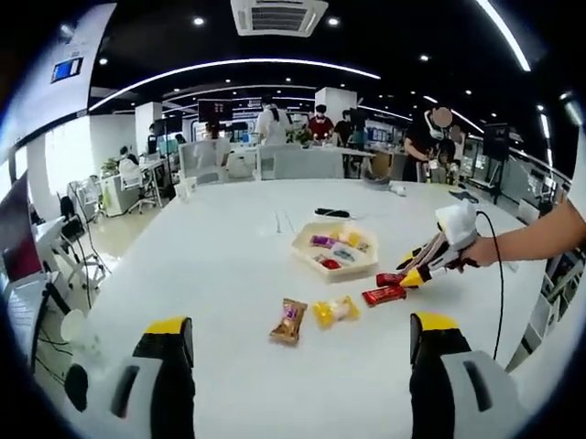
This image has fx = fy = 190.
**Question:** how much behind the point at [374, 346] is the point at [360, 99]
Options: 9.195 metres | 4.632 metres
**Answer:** 4.632 metres

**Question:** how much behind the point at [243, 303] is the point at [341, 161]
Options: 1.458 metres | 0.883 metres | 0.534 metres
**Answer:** 0.883 metres

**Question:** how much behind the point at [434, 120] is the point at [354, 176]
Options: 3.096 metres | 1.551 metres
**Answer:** 3.096 metres

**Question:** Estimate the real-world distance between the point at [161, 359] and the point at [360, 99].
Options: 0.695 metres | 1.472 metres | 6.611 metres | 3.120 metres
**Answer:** 6.611 metres

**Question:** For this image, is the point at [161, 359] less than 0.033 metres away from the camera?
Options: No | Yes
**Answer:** No

